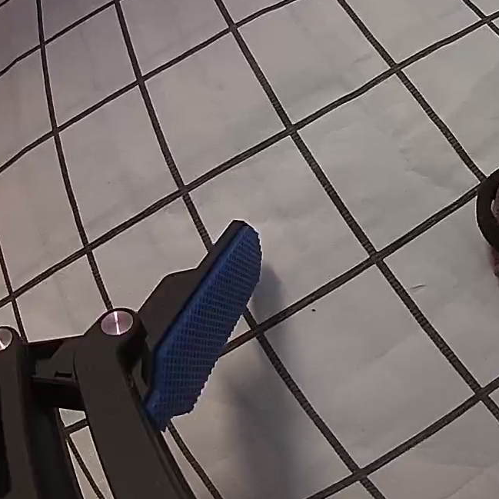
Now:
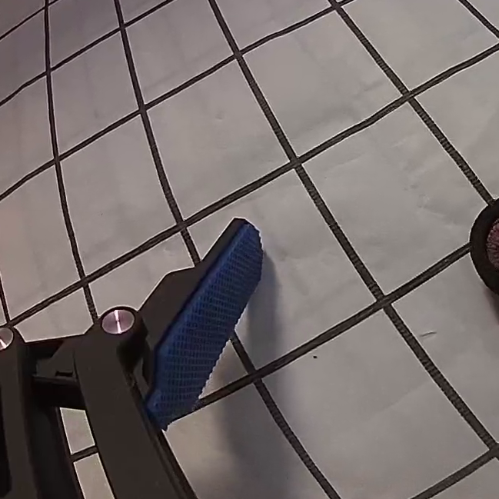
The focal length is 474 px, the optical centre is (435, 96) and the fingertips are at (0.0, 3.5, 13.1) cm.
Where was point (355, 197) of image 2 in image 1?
[348, 161]
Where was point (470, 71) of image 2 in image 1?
[453, 47]
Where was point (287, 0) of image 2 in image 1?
out of view
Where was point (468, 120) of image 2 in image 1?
[451, 91]
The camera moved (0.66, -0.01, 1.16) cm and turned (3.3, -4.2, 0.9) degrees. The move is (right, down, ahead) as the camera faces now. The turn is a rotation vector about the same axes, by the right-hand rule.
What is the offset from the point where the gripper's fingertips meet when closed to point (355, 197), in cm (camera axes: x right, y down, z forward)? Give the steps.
Same point in image 1: (348, 161)
Lens distortion: small
Corrected for the turn = (348, 161) rotated by (-3.3, 4.2, -0.9) degrees = (384, 189)
Disparity in x = 384 - 355 = 29 px
Pixels from centre = 384 - 435 = -51 px
Depth = (focal length * move right - pixels from centre * move ahead) / disparity = (474 * 0.66 - (-51) * 1.16) / 29 = (312.84 - (-59.16)) / 29 = 372 / 29 = 12.8 cm
Right of the camera = (x - centre x) * depth / focal length = (355 - 435) * 12.8 / 474 = -2.2 cm
Down from the camera = (y - centre y) * depth / focal length = (197 - 96) * 12.8 / 474 = 2.7 cm
From the fingertips = (right, down, depth) - fingertips = (-2.2, 2.7, 12.8) - (0.0, 3.5, 13.1) = (-2.2, -0.8, -0.3) cm
Is that point where the fingertips would close? maybe
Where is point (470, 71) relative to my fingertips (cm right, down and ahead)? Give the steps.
Same point in image 1: (453, 47)
Lens distortion: small
Corrected for the turn = (453, 47) rotated by (-3.3, 4.2, -0.9) degrees = (487, 74)
Disparity in x = 487 - 470 = 17 px
Pixels from centre = 487 - 435 = 52 px
Depth = (focal length * move right - pixels from centre * move ahead) / disparity = (474 * 0.66 - 52 * 1.16) / 17 = (312.84 - 60.32) / 17 = 252.52 / 17 = 14.9 cm
Right of the camera = (x - centre x) * depth / focal length = (470 - 435) * 14.9 / 474 = 1.1 cm
Down from the camera = (y - centre y) * depth / focal length = (71 - 96) * 14.9 / 474 = -0.8 cm
From the fingertips = (right, down, depth) - fingertips = (1.1, -0.8, 14.9) - (0.0, 3.5, 13.1) = (1.1, -4.3, 1.8) cm
Is that point where the fingertips would close? no
